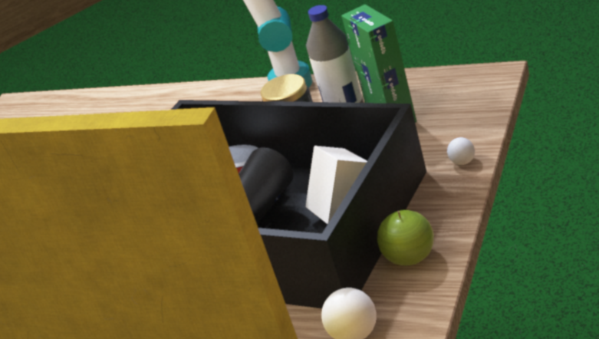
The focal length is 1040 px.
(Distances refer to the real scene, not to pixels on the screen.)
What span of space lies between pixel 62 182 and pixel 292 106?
0.807 metres

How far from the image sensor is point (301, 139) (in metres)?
1.582

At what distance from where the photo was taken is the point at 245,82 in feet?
6.266

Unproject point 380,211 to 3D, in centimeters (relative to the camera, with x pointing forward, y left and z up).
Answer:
(139.4, -10.9, -5.6)

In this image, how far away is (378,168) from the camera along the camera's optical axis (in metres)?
1.381

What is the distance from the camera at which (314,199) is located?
57.60 inches

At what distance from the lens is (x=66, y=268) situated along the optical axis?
82.7 centimetres

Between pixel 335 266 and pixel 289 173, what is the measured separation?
252 mm

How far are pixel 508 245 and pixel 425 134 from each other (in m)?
1.103

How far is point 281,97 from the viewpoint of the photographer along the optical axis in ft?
5.354

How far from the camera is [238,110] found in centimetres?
160.3

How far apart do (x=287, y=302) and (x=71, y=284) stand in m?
0.561

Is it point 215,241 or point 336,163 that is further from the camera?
point 336,163

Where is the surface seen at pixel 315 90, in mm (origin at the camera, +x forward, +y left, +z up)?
(1815, -28, 138)

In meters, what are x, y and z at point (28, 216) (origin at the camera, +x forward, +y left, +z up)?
(0.802, 0.210, -0.037)

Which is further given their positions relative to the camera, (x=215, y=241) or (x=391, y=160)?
(x=391, y=160)

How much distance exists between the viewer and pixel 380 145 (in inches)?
55.07

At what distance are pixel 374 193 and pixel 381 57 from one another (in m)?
0.279

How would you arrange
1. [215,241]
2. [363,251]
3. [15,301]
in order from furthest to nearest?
[363,251], [15,301], [215,241]

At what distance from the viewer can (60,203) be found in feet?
2.563

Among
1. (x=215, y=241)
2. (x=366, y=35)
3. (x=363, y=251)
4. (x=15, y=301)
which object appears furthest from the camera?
(x=366, y=35)

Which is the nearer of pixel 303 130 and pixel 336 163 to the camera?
pixel 336 163

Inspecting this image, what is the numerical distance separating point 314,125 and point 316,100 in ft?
0.790
